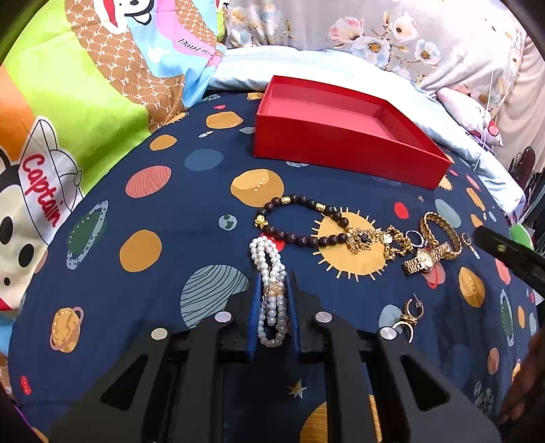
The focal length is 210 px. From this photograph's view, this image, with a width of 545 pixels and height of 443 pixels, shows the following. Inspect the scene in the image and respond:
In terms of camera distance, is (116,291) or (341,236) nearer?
(116,291)

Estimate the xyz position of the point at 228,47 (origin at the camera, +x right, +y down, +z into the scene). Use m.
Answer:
(-0.241, -0.956, 0.849)

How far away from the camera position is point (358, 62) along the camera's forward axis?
0.795 metres

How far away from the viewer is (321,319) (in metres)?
0.072

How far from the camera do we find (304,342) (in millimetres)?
63

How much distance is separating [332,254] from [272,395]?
0.103 meters

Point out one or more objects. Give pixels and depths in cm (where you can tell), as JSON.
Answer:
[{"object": "spotted sheet", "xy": [163, 205], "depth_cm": 15.8}, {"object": "pearl bracelet", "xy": [269, 290]}, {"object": "gold chain", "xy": [379, 239]}]

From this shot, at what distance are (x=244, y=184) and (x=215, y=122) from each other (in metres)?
0.149

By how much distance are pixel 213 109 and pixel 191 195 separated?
0.217 metres

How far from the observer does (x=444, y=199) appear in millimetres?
216

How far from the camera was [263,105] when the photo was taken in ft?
0.693

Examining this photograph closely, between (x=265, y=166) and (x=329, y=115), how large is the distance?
0.691ft

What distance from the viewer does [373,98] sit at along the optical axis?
0.339 metres

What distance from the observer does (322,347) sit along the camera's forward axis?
0.061 meters

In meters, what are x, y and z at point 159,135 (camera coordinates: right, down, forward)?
(-0.152, -0.115, 0.238)

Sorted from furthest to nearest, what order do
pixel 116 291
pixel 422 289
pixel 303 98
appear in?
1. pixel 303 98
2. pixel 422 289
3. pixel 116 291

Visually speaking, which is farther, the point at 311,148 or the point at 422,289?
the point at 311,148

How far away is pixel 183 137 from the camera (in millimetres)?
236
